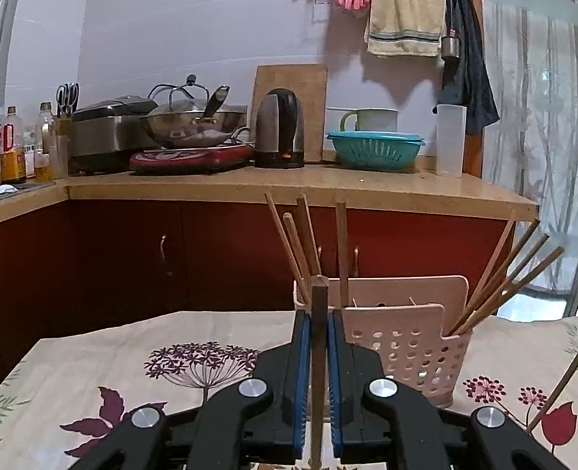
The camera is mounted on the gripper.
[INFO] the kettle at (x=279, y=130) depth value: 925 millimetres
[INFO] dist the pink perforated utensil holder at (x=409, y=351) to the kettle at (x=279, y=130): 753 millimetres
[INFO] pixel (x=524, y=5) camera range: 1019 millimetres
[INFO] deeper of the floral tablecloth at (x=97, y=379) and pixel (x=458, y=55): pixel (x=458, y=55)
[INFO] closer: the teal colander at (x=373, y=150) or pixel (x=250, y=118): the teal colander at (x=373, y=150)
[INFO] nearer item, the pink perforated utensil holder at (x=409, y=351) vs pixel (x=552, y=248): the pink perforated utensil holder at (x=409, y=351)
